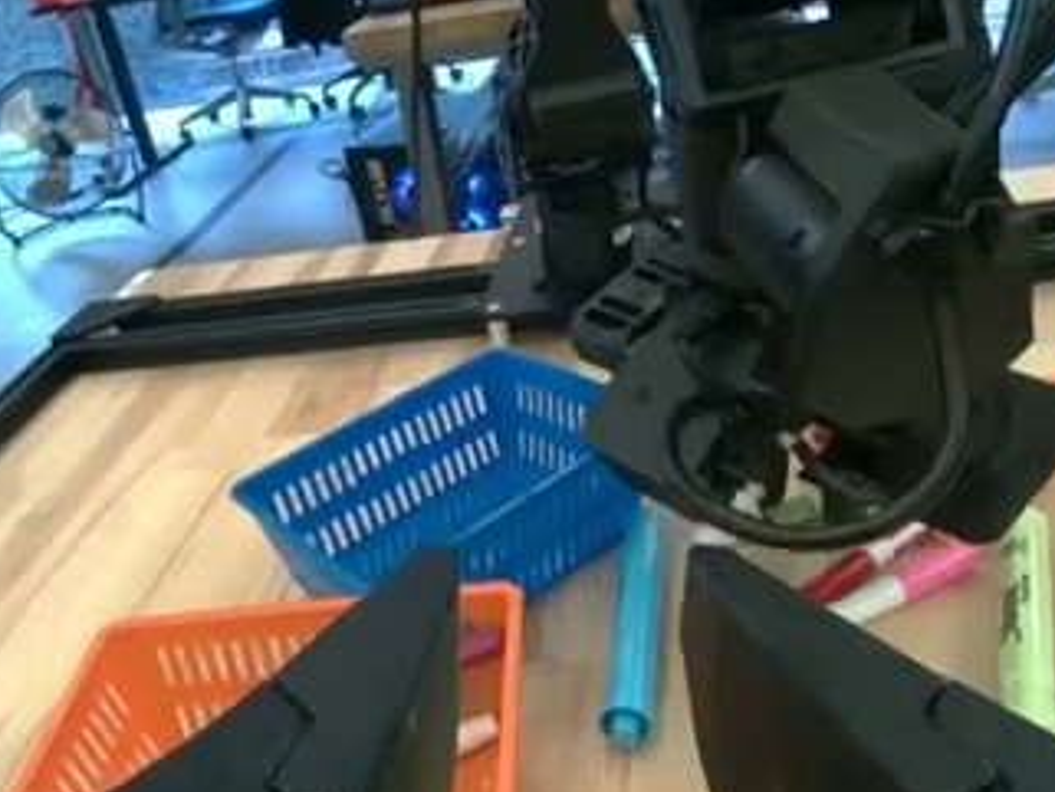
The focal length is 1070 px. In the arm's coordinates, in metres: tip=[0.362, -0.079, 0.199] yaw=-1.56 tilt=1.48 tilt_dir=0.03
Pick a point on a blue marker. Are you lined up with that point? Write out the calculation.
Blue marker: at (639, 616)
Where the gripper would land if lowered vertically: below the image
Offset right in the image ≈ 0.013 m
Offset up in the image ≈ 0.241 m
Image right, in the arm's axes = (cos(yaw), sin(yaw)) = (cos(-1.56), sin(-1.56)) = (0.011, -1.000)
Image up, in the arm's axes = (-sin(yaw), cos(yaw)) = (1.000, 0.011)
Move = offset right × image right + offset up × image up = 0.013 × (0.011, -1.000) + 0.241 × (1.000, 0.011) = (0.241, -0.010) m
Goal = tip + move = (0.362, -0.079) + (0.241, -0.010) = (0.603, -0.089) m
Distance to move = √(0.241² + (-0.010)²) = 0.241 m
Lined up (within 0.02 m)? 0.241 ≥ 0.02, so no
